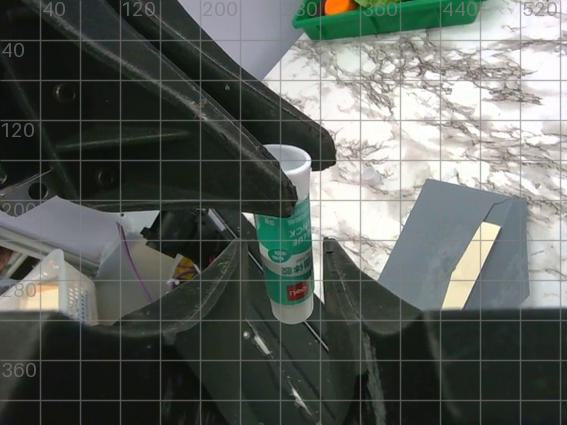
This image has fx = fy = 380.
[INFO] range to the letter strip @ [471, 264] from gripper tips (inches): 13.5
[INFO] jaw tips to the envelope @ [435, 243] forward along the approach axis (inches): 6.7
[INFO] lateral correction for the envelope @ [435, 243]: right
